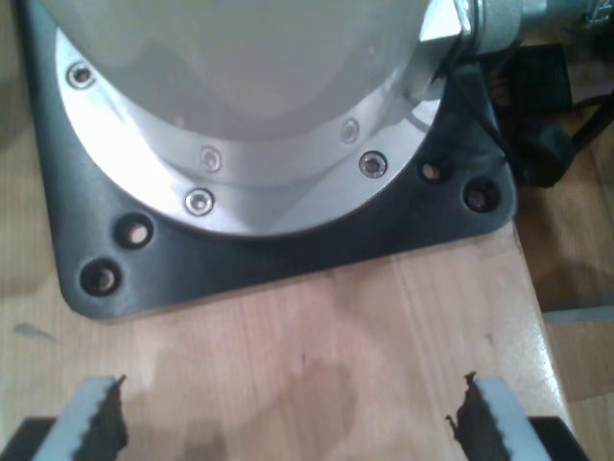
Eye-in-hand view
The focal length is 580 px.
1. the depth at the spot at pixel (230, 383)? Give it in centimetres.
18 centimetres
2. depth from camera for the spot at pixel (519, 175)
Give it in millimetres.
192 millimetres
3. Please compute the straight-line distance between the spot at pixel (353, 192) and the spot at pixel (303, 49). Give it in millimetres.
94 millimetres
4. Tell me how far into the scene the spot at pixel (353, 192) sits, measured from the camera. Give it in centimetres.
17 centimetres
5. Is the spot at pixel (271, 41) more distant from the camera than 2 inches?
yes
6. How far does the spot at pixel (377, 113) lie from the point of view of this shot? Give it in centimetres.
12 centimetres
